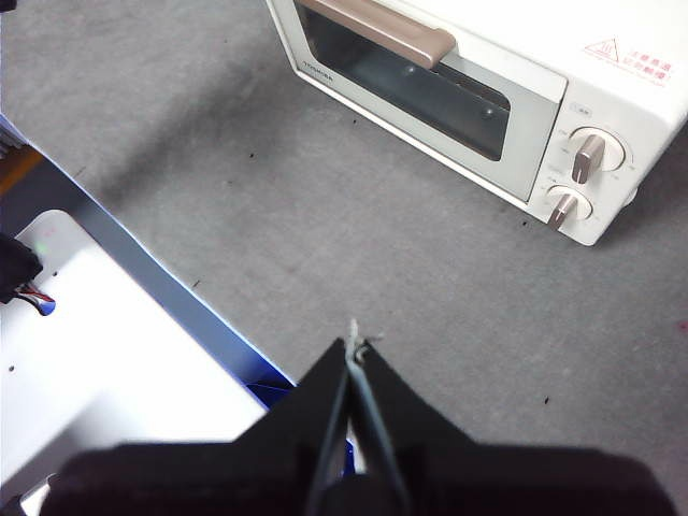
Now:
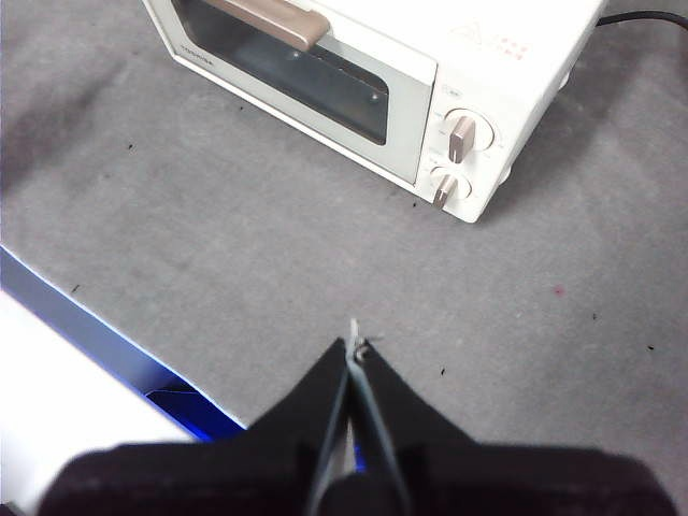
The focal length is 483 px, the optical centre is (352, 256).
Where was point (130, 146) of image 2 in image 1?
[251, 155]
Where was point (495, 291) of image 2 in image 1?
[610, 321]
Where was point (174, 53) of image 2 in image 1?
[297, 68]
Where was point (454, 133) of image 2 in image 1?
[580, 152]
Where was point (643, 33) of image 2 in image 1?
out of view
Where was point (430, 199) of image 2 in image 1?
[544, 218]
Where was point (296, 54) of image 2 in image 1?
[412, 69]
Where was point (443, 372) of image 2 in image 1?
[547, 401]
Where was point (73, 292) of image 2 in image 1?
[194, 287]
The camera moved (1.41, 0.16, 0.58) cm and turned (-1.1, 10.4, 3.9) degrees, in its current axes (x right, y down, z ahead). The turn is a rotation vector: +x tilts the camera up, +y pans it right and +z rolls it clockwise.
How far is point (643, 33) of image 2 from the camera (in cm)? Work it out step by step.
Same point in image 1: out of view, so can't triangulate
Estimated depth ≈ 55.5 cm
